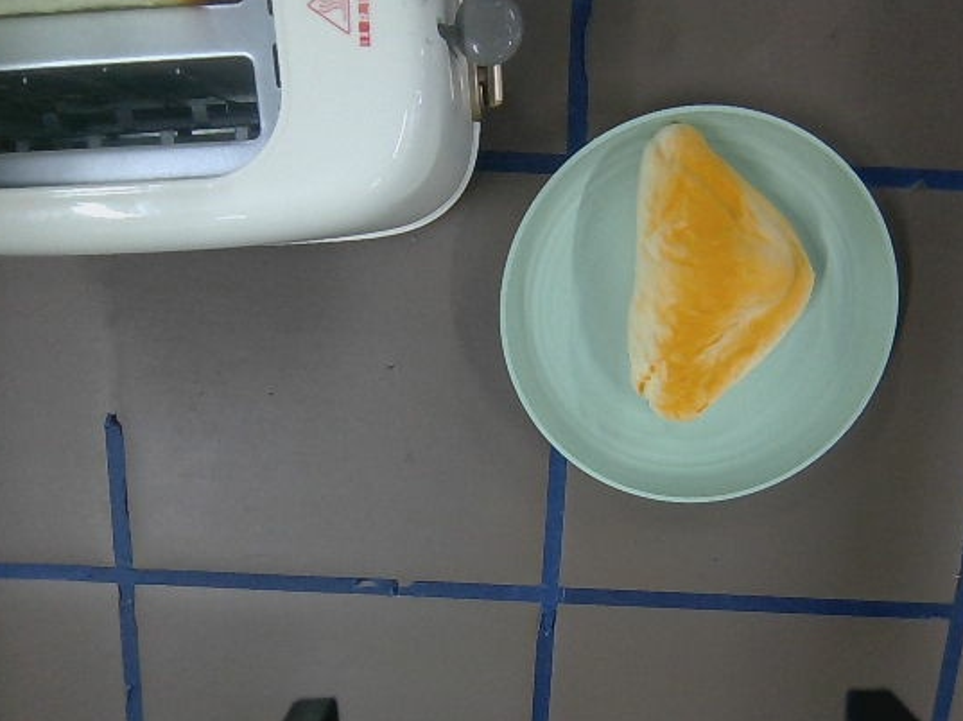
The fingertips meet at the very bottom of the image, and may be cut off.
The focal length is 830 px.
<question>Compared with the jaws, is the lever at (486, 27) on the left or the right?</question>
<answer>left</answer>
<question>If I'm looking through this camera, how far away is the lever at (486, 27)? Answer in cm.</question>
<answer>28.5</answer>
